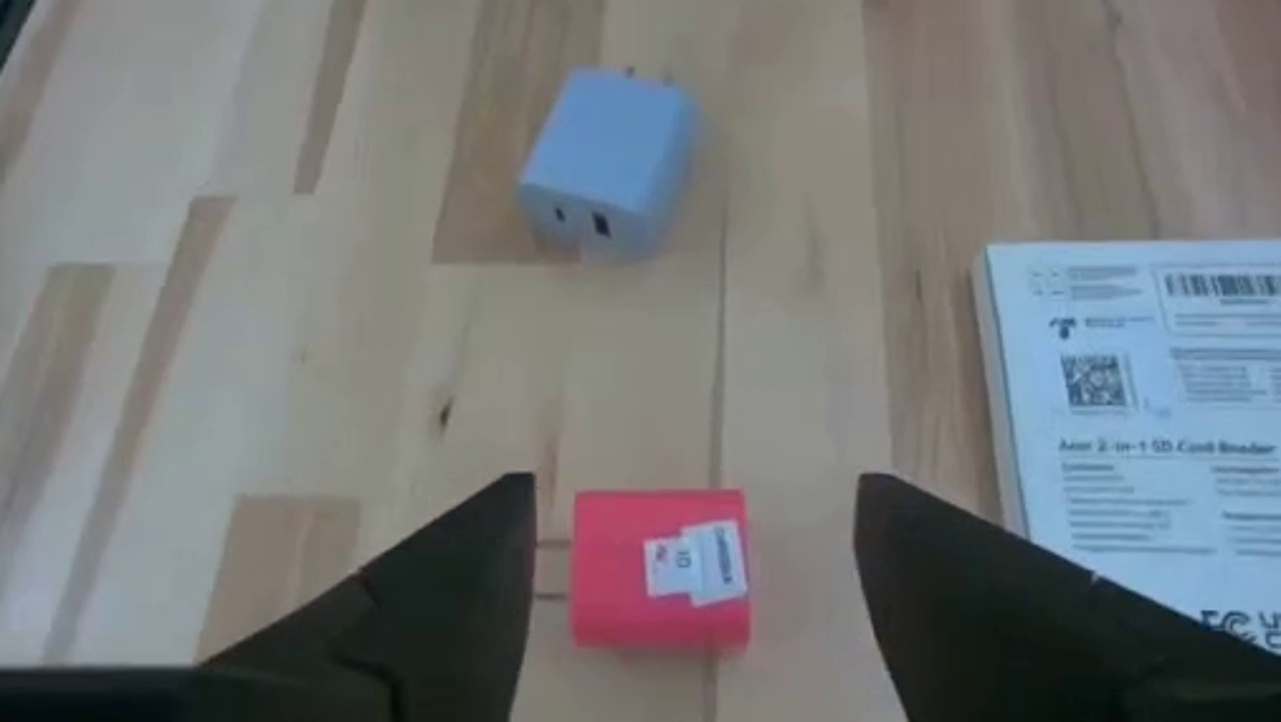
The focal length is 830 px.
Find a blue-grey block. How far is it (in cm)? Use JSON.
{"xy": [603, 176], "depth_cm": 22.4}
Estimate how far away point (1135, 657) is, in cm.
6.1
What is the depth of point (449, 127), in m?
0.269
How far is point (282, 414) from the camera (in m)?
0.231
